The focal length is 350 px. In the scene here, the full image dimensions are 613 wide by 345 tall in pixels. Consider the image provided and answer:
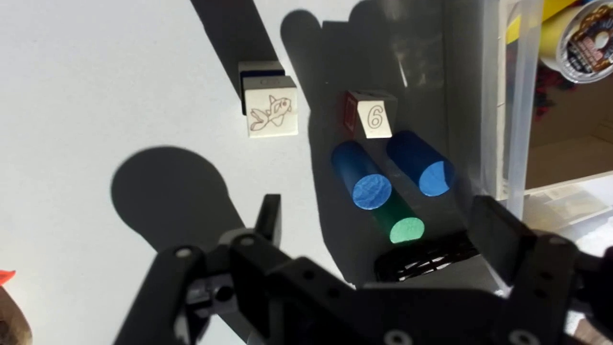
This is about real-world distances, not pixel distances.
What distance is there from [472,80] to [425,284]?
168mm

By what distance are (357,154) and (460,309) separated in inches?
7.36

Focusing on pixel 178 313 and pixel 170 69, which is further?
pixel 170 69

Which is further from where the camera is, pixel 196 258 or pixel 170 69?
pixel 170 69

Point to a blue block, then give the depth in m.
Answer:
(372, 191), 0.245 m

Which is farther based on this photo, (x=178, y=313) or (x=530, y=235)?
(x=530, y=235)

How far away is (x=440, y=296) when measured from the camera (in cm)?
9.3

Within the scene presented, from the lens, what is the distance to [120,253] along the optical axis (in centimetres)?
30.0

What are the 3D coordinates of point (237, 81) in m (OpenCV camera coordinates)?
(-0.051, -0.066, 0.251)

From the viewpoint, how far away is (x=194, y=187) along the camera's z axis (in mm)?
284

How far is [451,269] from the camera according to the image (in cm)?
30.5

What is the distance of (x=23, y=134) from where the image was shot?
24.1 cm

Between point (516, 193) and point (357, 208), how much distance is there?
0.146 metres

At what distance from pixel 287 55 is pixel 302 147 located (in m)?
0.073

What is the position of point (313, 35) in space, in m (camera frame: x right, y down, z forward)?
(0.004, -0.097, 0.246)

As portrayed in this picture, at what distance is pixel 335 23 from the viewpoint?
0.245 m

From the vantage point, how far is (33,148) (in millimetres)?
247

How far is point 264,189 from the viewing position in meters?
0.296
